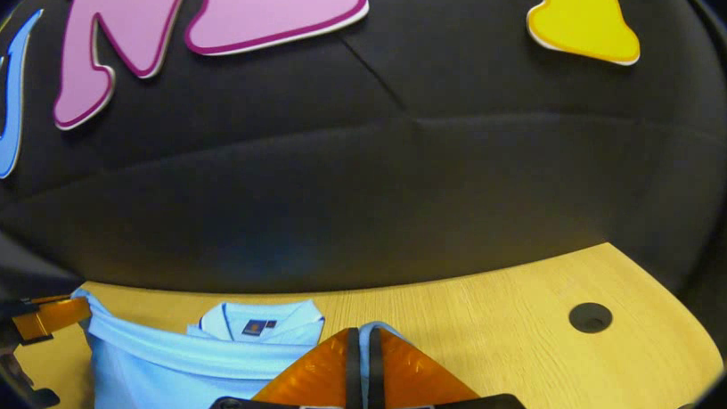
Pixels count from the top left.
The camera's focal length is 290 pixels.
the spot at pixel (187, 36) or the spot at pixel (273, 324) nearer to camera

spot at pixel (187, 36)

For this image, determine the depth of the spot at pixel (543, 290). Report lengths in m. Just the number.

0.26

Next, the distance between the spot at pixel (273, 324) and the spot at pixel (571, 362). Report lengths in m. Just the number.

0.34

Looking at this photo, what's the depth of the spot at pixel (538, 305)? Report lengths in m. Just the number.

0.24

